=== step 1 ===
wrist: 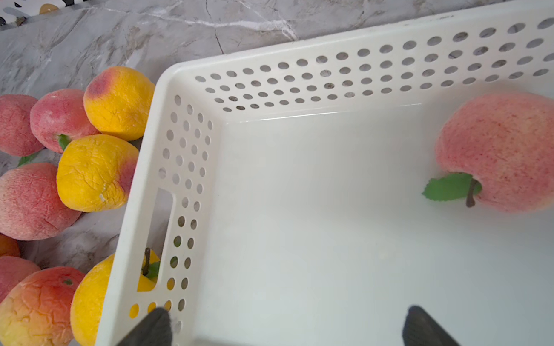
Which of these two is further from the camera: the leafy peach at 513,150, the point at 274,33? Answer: The point at 274,33
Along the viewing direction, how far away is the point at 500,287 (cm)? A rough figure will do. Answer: 19 cm
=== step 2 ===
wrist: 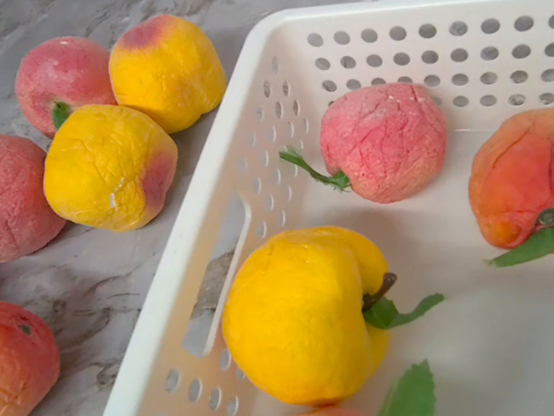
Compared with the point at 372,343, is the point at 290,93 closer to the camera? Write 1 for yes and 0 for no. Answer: 0
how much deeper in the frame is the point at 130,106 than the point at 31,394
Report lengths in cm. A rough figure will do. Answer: 7 cm
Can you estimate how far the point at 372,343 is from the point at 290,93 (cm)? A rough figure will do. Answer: 14 cm
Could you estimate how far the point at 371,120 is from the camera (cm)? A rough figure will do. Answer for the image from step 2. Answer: 21 cm
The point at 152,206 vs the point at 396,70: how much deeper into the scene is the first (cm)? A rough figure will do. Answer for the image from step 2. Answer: 5 cm
